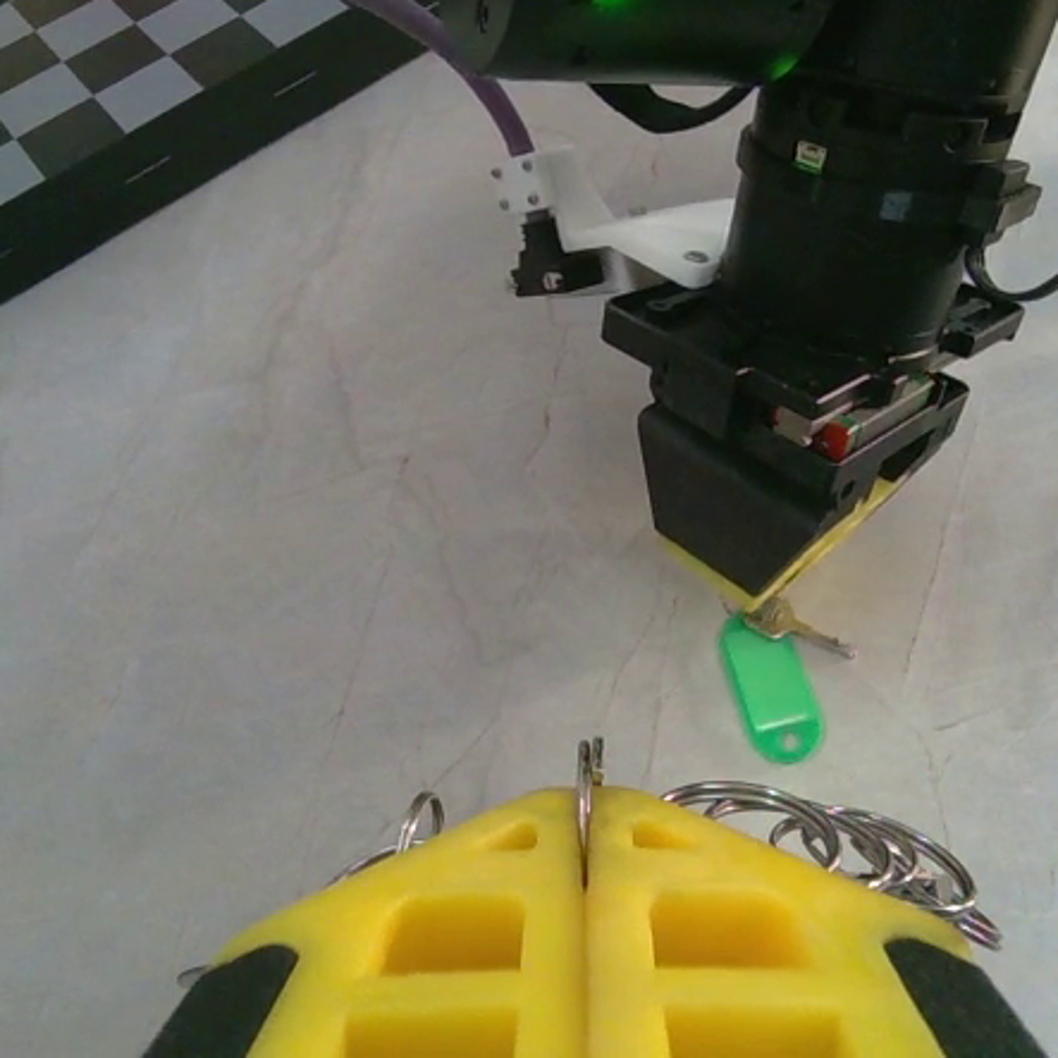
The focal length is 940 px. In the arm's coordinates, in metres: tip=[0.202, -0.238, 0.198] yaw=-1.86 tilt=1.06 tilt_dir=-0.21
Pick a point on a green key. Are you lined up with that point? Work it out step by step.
Green key: at (765, 686)
Going straight down, the gripper lands at: (685, 1013)
Offset right in the picture: about 0.030 m
Offset up in the picture: about 0.084 m
Picture right, in the arm's axes = (cos(yaw), sin(yaw)) = (cos(-1.86), sin(-1.86)) = (-0.285, -0.958)
Picture up, in the arm's axes = (-sin(yaw), cos(yaw)) = (0.958, -0.285)
Move = offset right * picture right + offset up * picture up = 0.030 * (-0.285, -0.958) + 0.084 * (0.958, -0.285) = (0.072, -0.053) m
New position = tip + move = (0.202, -0.238) + (0.072, -0.053) = (0.274, -0.291) m
Length of the move = sqrt(0.072^2 + (-0.053)^2) = 0.089 m
Lined up (within 0.02 m)? 0.089 >= 0.02, so no
